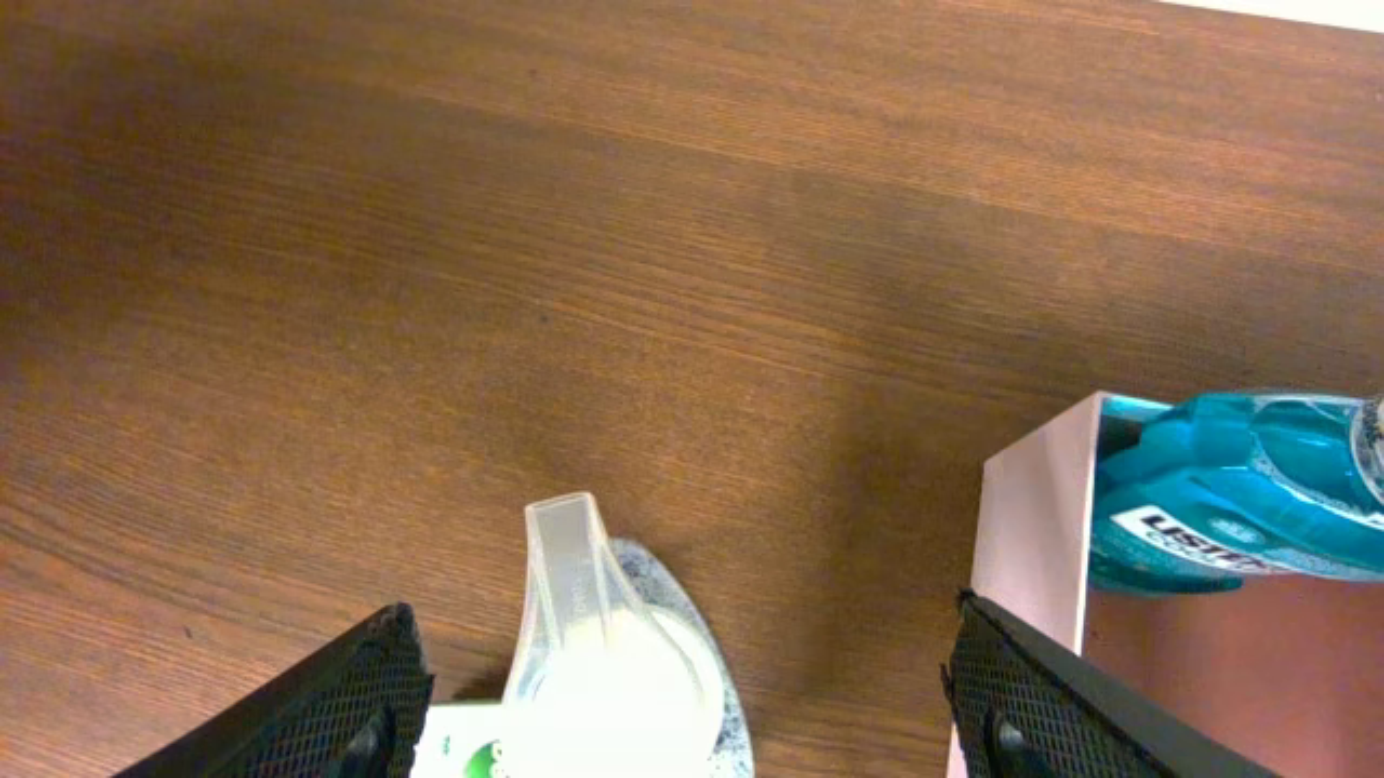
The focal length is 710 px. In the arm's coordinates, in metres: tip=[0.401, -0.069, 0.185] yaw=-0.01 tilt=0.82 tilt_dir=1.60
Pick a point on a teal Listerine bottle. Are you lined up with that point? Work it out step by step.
Teal Listerine bottle: pixel (1242, 495)
Where the gripper would land if it went straight down: (709, 650)
Error right in the image ≈ 0.126 m
Error up in the image ≈ 0.032 m
Image right, in the arm's axes = (cos(yaw), sin(yaw)) = (cos(-0.01), sin(-0.01)) = (1.000, -0.010)
Image up, in the arm's axes = (-sin(yaw), cos(yaw)) = (0.010, 1.000)
Move = error right · image right + error up · image up = 0.126 · (1.000, -0.010) + 0.032 · (0.010, 1.000) = (0.126, 0.031) m
Goal = tip + move = (0.401, -0.069) + (0.126, 0.031) = (0.527, -0.038) m
Distance to move = √(0.126² + 0.031²) = 0.130 m
Lined up (within 0.02 m)? 0.130 ≥ 0.02, so no
